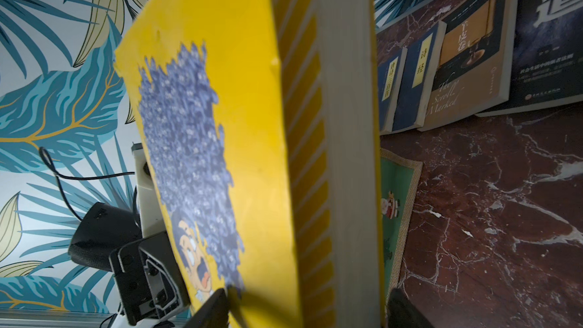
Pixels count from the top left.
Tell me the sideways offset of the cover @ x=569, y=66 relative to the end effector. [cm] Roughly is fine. Right: 28 cm.
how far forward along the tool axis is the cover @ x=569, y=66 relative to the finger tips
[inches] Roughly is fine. ~8 in.
